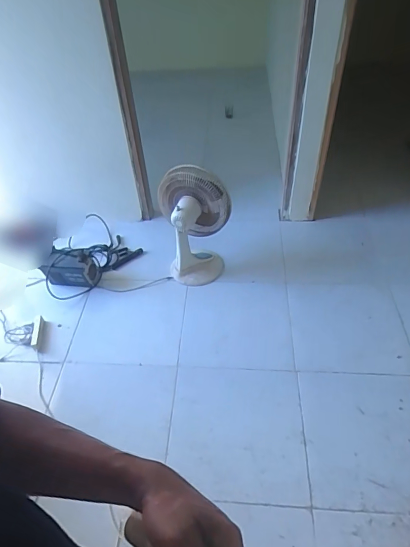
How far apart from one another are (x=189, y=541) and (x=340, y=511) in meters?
1.18

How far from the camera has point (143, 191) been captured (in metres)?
2.16

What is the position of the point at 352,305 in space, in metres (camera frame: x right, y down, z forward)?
(0.698, 0.153, 1.830)

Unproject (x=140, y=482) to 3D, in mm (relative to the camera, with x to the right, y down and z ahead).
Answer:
(-60, 194, 358)

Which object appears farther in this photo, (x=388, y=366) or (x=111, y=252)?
(x=111, y=252)

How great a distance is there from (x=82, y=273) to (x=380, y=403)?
1428 mm

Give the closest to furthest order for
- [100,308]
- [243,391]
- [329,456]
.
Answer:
[329,456] → [243,391] → [100,308]

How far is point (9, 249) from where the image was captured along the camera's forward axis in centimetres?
235.6

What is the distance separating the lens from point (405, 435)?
139.7 centimetres

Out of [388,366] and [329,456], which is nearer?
[329,456]

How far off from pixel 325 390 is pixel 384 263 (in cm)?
81.5

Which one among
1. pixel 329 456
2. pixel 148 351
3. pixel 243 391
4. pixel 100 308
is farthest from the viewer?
pixel 100 308

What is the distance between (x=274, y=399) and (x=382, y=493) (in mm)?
462

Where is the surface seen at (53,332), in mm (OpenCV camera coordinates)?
(-698, 272, 1780)

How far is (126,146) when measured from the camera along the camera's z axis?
200.8 cm

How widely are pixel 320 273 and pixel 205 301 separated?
598mm

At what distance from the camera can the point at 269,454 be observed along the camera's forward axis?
54.04 inches

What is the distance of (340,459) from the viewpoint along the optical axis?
1.35 m

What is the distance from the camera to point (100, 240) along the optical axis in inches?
88.49

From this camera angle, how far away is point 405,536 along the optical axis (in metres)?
1.19

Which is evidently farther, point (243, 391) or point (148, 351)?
point (148, 351)

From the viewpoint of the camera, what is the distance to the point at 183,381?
5.213 feet

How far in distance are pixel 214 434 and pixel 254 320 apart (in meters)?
0.56
